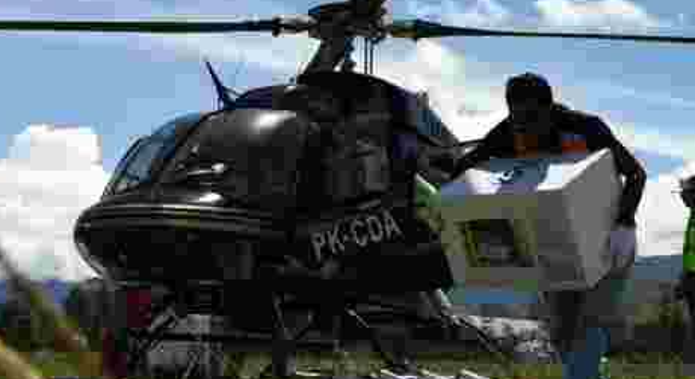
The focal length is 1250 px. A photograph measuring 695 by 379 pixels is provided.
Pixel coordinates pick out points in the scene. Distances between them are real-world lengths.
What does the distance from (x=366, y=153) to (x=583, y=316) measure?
12.4 ft

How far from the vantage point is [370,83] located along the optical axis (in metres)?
10.4

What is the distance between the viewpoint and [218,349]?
1061 centimetres

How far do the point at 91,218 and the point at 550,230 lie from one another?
490cm

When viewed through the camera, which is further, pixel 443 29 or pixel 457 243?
pixel 443 29

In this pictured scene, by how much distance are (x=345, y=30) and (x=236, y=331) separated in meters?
2.72

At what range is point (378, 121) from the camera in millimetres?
10169

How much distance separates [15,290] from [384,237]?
903cm

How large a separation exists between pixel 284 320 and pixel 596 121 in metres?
4.58

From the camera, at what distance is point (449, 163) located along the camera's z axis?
348 inches

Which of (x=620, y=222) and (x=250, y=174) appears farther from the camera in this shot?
(x=250, y=174)

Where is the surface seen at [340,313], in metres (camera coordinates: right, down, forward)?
(-0.06, 0.99, 10.16)

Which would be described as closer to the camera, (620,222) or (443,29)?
(620,222)

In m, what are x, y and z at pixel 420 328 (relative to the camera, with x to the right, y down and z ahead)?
(0.61, 1.16, 10.71)

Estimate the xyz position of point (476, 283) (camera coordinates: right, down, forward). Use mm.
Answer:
(614, 444, 6082)

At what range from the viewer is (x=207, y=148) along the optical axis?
986 cm

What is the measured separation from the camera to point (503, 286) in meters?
6.00

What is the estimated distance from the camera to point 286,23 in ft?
34.8

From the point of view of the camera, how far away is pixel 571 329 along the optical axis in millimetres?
6618

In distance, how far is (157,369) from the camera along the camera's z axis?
1085cm

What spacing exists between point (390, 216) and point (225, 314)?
1.82m
